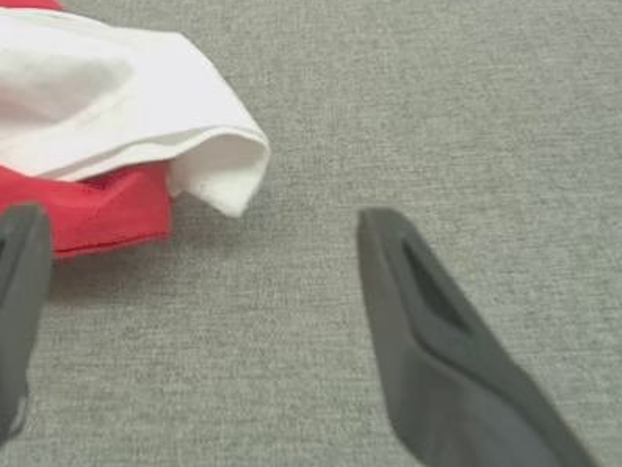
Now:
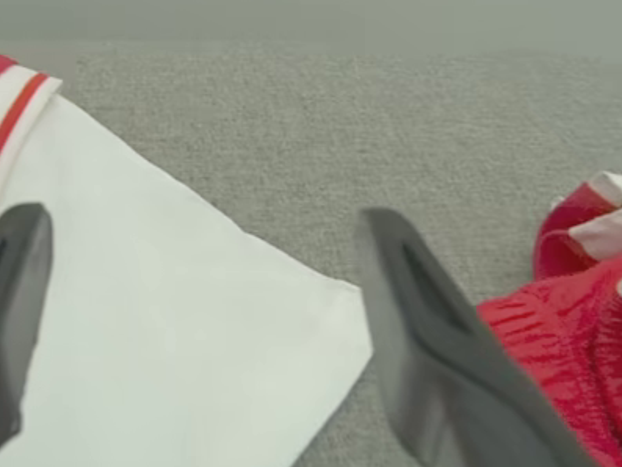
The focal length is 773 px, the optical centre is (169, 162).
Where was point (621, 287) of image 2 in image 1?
out of view
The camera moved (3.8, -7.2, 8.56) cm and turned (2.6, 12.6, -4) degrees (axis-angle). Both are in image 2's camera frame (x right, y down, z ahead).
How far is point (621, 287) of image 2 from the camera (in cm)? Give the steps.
In image 1: out of view, so can't triangulate
Depth by eye ~ 16.8 cm
